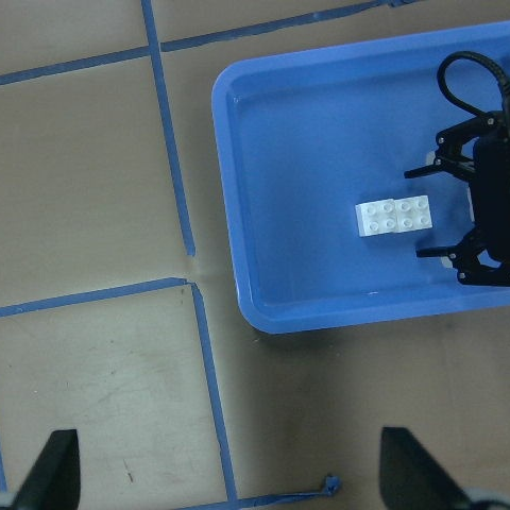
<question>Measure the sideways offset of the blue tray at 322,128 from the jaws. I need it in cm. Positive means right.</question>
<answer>11.8</answer>
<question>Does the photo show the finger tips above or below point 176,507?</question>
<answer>above</answer>
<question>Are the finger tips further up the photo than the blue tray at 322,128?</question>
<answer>no</answer>
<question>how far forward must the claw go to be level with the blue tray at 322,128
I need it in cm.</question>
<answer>35.8</answer>
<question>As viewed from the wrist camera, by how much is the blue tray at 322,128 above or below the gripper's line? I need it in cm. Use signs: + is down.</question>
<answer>-15.2</answer>
